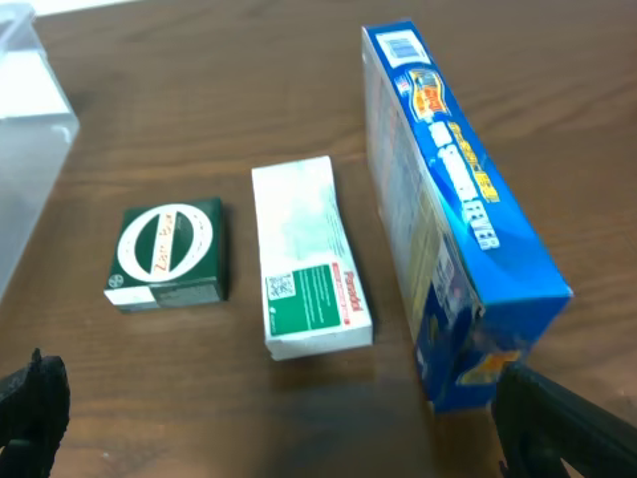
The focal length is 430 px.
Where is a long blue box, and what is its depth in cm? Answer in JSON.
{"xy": [486, 291], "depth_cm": 12.0}
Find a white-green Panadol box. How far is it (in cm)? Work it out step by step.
Position in the image: (317, 320)
Opposite edges: (260, 265), (349, 250)
Size in pixels = √((349 - 260)² + (265 - 250)²) = 90 px
Real size ≈ 4.7 cm
Distance from the camera = focal length × real size / size in pixels = 430 × 4.7 / 90 = 22.5 cm
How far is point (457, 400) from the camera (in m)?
0.180
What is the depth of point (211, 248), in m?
0.241
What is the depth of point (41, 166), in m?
0.314
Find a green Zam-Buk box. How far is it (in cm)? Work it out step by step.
Position in the image: (167, 271)
Opposite edges: (113, 261), (223, 249)
Size in pixels = √((223 - 113)² + (261 - 249)²) = 111 px
Real size ≈ 6.3 cm
Distance from the camera = focal length × real size / size in pixels = 430 × 6.3 / 111 = 24.4 cm
